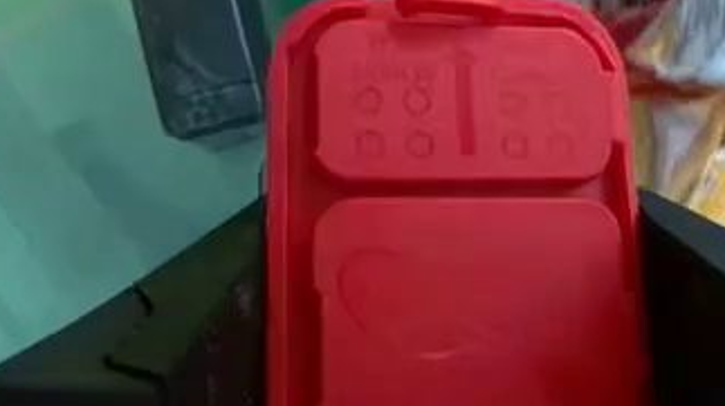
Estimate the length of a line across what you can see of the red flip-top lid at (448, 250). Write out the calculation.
Real size ≈ 4.6 cm
Opposite edges: (265, 250), (638, 250)
Size in pixels = 638 - 265 = 373 px
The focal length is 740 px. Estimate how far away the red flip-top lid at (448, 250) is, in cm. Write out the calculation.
Distance = focal length × real size / size in pixels = 740 × 4.6 / 373 = 9.1 cm
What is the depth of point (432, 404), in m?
0.085
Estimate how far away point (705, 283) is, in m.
0.082
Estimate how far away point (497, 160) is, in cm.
9.0
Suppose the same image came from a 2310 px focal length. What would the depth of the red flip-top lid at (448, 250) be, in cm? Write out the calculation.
Distance = focal length × real size / size in pixels = 2310 × 4.6 / 373 = 28.5 cm
